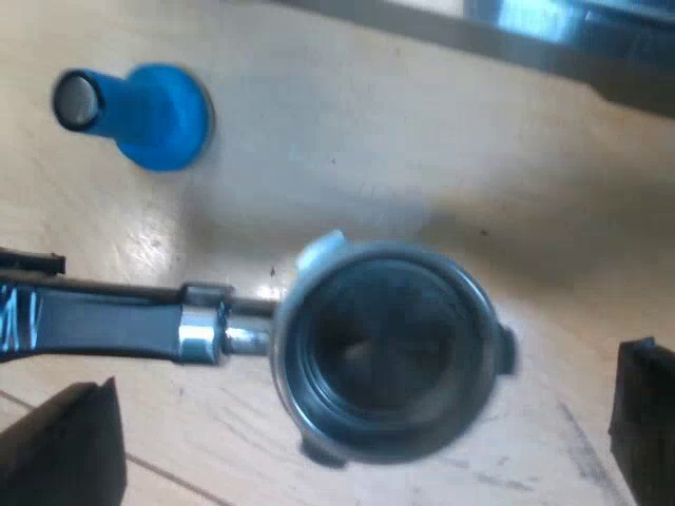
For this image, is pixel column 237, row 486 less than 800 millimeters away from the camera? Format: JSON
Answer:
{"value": true}
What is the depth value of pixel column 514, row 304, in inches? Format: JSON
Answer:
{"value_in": 11.3}
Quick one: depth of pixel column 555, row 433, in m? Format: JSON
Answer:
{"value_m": 0.288}
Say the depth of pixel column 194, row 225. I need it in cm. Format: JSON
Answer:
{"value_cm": 32.3}
